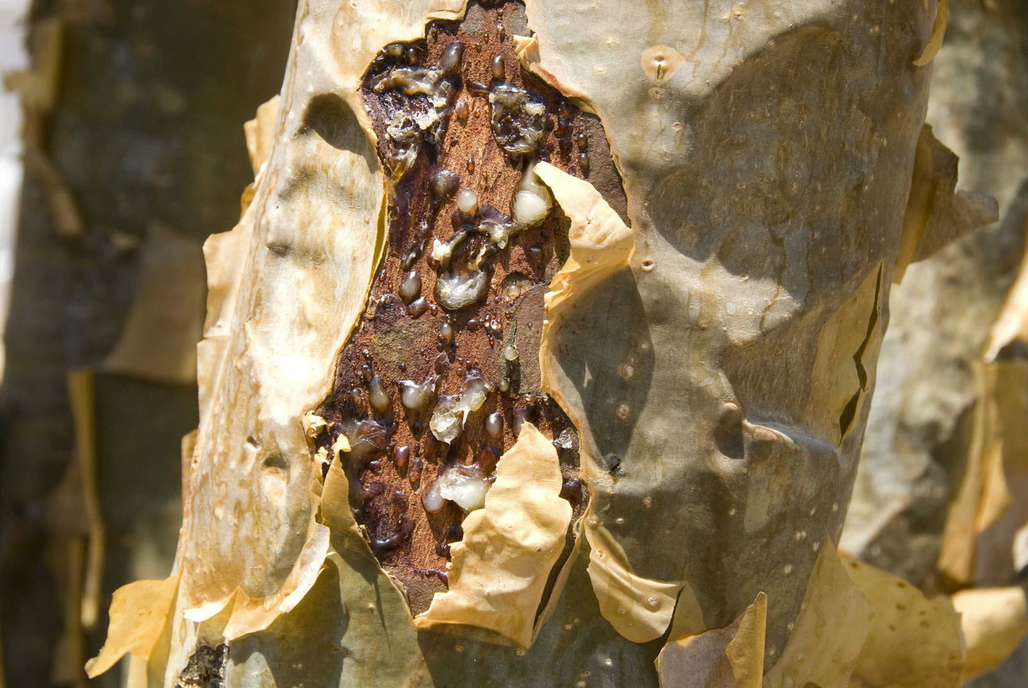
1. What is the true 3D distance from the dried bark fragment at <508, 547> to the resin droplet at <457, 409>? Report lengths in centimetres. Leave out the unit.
3.1
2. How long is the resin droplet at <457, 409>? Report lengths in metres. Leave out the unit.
0.016
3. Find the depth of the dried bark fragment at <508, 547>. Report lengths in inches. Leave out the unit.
11.9
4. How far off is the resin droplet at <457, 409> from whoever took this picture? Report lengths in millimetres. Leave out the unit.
308
